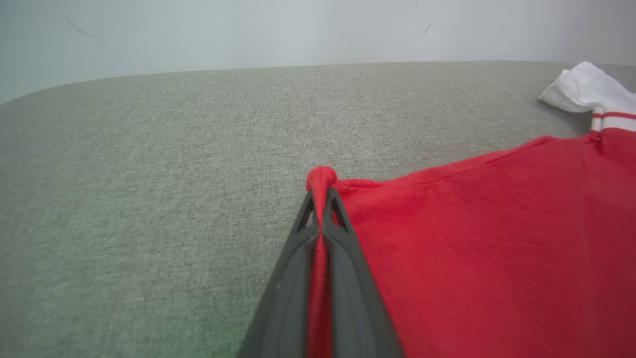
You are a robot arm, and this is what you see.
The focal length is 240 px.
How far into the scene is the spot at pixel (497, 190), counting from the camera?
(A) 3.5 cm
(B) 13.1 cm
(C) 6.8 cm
B
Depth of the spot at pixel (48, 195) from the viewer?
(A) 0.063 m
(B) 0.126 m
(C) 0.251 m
B
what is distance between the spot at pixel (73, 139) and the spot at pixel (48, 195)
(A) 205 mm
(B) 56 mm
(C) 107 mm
B
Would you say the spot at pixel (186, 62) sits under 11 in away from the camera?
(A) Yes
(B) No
B
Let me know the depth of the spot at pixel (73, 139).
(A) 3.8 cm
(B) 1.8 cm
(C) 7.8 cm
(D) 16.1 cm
D
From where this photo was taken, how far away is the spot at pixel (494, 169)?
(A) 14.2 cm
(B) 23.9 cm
A
